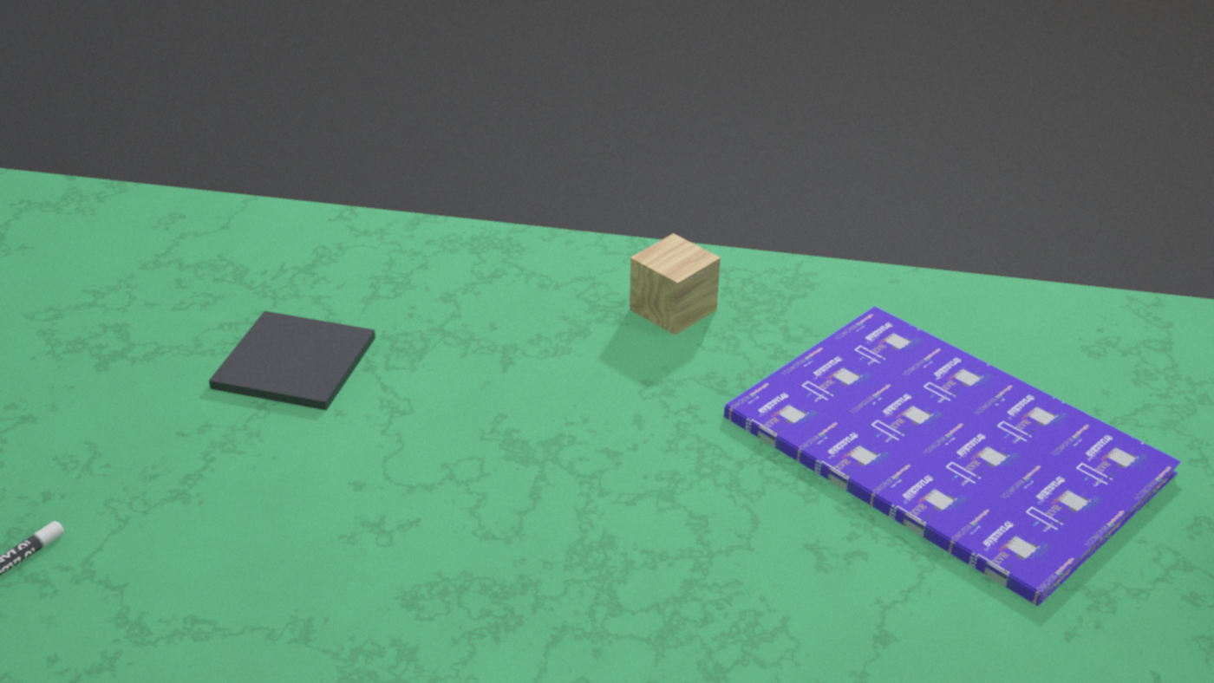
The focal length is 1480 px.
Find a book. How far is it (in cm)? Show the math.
Location: (956, 450)
Endpoints: (806, 351), (1112, 535)
Size in pixels = √((1112 - 806)² + (535 - 351)²) = 357 px
Real size ≈ 21.4 cm
Depth = focal length × real size / size in pixels = 1480 × 21.4 / 357 = 88.7 cm
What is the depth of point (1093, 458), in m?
0.830
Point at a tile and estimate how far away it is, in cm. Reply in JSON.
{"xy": [293, 360], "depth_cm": 90.1}
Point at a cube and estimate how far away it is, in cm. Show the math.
Location: (674, 283)
Endpoints: (631, 263), (716, 305)
Size in pixels = √((716 - 631)² + (305 - 263)²) = 95 px
Real size ≈ 6.3 cm
Depth = focal length × real size / size in pixels = 1480 × 6.3 / 95 = 98.1 cm
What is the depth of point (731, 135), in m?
2.510
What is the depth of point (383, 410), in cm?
87.3
